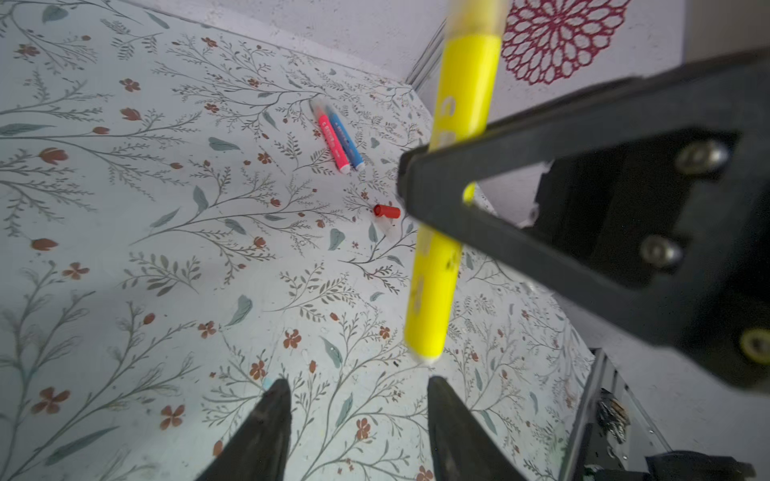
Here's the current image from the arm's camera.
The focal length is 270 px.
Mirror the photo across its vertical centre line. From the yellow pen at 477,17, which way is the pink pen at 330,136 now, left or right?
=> Right
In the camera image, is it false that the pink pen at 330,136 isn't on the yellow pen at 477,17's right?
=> No
